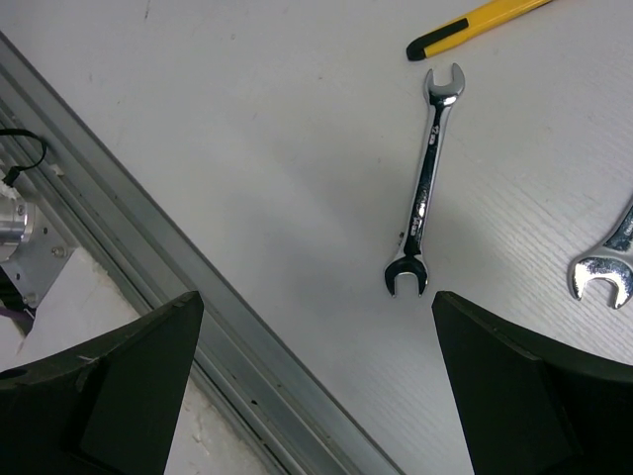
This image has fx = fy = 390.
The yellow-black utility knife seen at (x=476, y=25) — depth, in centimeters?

23.5 cm, roughly.

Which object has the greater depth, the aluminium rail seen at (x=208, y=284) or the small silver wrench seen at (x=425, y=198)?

The aluminium rail sits farther back.

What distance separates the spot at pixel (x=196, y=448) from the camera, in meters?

0.309 m or so.

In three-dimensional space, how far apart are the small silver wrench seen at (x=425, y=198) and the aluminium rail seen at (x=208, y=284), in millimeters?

I get 188 mm.

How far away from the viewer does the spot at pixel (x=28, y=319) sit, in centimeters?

Approximately 38.4 cm.

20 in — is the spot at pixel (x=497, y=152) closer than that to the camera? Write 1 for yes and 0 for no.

1

